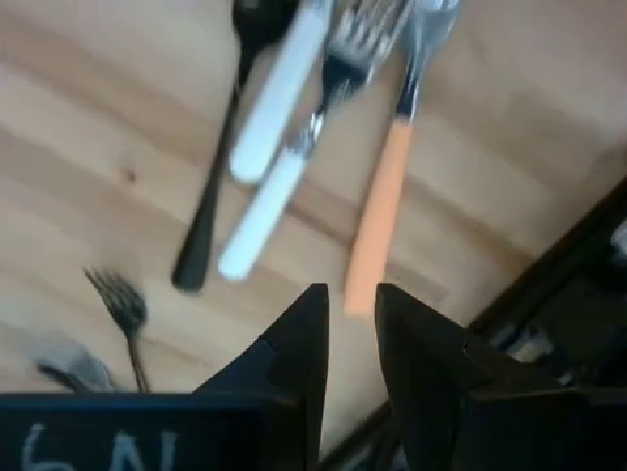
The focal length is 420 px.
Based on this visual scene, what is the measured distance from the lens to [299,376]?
63 mm

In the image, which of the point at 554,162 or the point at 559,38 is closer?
the point at 559,38

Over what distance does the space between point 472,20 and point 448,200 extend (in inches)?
3.19

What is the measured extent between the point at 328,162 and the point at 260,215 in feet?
0.144

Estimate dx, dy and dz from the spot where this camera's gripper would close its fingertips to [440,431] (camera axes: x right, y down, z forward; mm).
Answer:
(9, 14, -39)

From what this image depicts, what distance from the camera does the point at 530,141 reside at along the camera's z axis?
0.638 feet

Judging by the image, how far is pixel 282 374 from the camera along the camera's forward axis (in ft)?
0.205

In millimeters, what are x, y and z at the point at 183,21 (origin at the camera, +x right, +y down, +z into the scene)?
(-55, -90, 180)

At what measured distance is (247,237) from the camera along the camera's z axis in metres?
0.227

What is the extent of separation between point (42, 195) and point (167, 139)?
8.0 cm

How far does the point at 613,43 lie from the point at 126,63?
0.208 m

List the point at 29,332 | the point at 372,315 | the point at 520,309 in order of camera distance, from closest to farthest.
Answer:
the point at 520,309
the point at 372,315
the point at 29,332

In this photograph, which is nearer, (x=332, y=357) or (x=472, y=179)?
(x=472, y=179)

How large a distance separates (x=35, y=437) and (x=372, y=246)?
198 mm

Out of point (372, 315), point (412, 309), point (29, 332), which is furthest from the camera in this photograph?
point (29, 332)

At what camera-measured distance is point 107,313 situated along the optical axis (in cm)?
26.5

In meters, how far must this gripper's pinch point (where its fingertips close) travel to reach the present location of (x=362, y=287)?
0.129

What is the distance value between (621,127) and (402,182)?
10.0 cm

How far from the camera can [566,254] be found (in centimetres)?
21.1

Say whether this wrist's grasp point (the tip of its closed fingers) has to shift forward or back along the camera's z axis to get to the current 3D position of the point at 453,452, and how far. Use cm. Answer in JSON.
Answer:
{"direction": "back", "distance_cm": 4.3}

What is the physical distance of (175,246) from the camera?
0.777 feet

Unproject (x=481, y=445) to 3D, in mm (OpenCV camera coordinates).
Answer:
(23, 29, 58)

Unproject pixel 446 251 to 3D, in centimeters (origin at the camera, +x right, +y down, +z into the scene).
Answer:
(7.1, 0.9, 22.7)

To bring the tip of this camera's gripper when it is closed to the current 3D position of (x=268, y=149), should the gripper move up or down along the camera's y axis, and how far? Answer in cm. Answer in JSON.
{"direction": "up", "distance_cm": 5.9}

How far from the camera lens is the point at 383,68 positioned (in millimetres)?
184

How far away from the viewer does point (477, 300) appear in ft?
0.790
